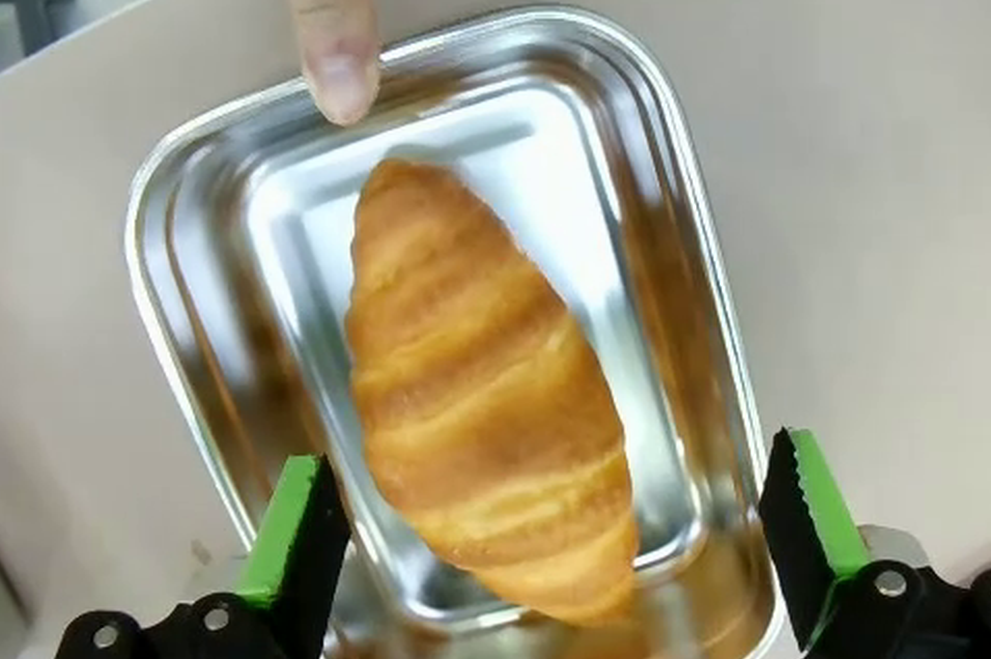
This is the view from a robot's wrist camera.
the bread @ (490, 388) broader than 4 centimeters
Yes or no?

yes

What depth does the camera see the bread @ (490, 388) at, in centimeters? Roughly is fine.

Depth: 18 centimeters.

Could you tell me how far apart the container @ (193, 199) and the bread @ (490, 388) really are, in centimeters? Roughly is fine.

My estimate is 9 centimeters.

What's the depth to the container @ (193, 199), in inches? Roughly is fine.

The depth is 7 inches.

